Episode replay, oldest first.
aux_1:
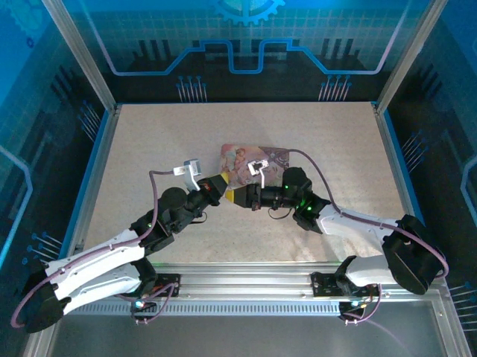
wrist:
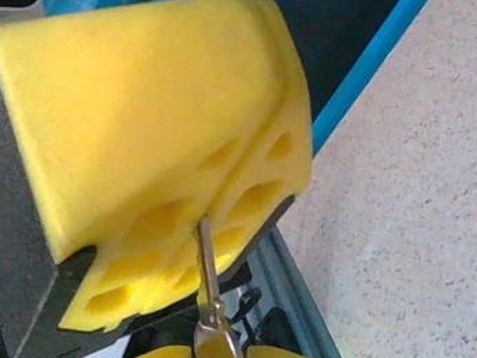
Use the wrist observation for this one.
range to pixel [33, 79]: 69 millimetres
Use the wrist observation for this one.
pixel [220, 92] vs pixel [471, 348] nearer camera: Pixel [220, 92]
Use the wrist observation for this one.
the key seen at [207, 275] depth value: 87 millimetres
